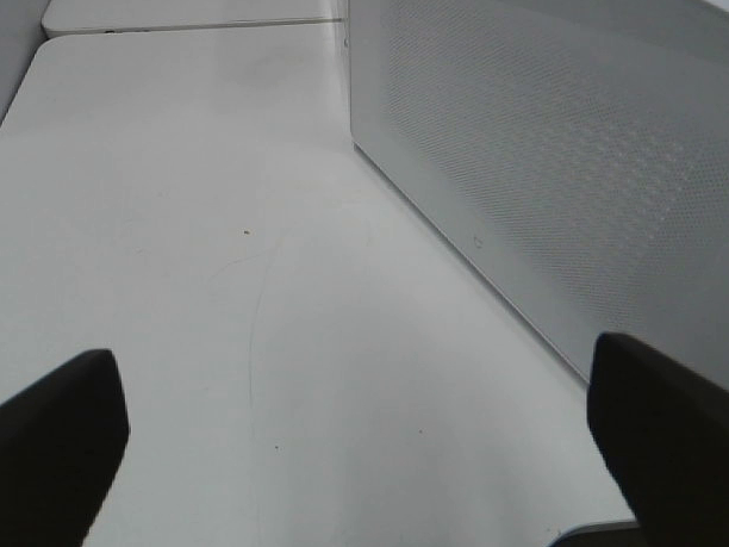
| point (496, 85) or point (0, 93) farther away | point (0, 93) |
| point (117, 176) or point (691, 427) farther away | point (117, 176) |
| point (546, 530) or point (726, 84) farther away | point (546, 530) |
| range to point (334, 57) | 25.6 in |
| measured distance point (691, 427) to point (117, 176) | 21.1 in |
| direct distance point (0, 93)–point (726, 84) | 25.0 in |
